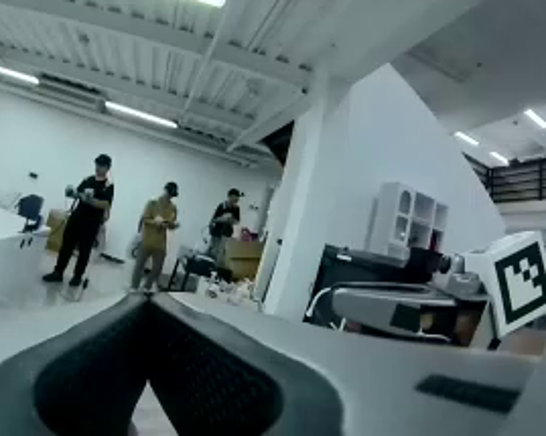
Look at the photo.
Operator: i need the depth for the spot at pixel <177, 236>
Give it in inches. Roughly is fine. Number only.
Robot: 204
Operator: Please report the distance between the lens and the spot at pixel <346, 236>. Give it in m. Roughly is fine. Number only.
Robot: 3.73
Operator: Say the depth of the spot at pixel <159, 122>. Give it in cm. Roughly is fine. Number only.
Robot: 459
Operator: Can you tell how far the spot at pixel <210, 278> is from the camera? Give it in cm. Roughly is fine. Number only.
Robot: 255
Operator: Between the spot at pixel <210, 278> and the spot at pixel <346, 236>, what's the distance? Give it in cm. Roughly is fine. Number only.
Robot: 179
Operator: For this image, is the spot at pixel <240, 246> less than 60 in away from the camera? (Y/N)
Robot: N.
